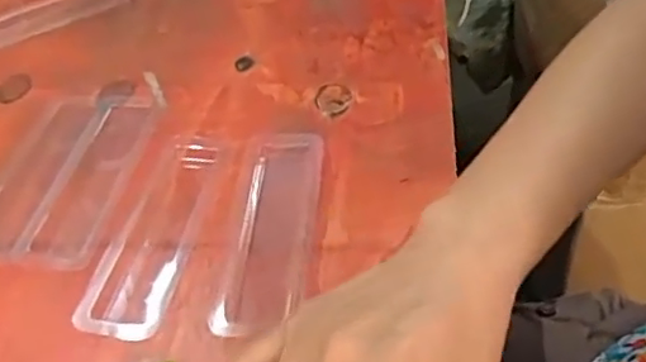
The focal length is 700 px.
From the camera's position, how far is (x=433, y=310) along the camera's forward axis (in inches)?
10.31

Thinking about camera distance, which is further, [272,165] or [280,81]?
[280,81]

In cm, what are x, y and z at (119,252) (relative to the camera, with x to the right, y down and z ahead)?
(-11.2, 3.9, 38.9)

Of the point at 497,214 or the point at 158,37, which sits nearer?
the point at 497,214

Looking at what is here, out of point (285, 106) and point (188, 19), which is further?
point (188, 19)

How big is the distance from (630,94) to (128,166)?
283mm

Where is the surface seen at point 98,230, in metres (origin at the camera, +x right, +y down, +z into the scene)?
(-0.127, 0.028, 0.398)

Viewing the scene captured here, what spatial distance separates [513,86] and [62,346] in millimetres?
865

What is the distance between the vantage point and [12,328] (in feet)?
1.194

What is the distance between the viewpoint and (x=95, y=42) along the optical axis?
526mm

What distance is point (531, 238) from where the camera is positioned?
0.292m

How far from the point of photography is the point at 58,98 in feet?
1.576

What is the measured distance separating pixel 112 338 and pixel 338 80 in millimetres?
224

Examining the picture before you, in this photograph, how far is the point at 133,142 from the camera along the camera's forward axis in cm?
44.2

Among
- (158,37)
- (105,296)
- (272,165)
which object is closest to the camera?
(105,296)

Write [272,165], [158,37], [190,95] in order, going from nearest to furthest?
[272,165], [190,95], [158,37]

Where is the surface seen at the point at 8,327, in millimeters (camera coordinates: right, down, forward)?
(-162, 75, 364)

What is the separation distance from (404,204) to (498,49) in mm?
665

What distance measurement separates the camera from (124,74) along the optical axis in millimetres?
496

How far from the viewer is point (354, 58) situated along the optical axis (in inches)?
19.25

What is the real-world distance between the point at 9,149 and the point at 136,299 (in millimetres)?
159

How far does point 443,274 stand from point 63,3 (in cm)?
41.7

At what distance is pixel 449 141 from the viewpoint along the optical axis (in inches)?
16.81
